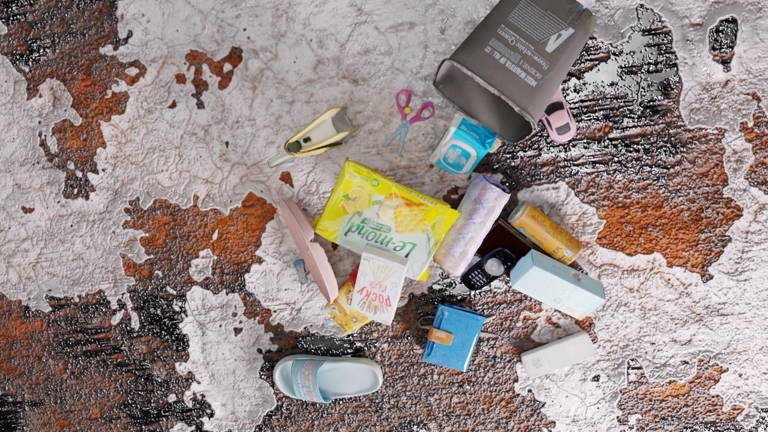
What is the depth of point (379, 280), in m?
1.015
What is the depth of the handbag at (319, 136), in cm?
107.1
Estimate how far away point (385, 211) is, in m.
0.995
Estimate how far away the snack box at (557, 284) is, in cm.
108.5
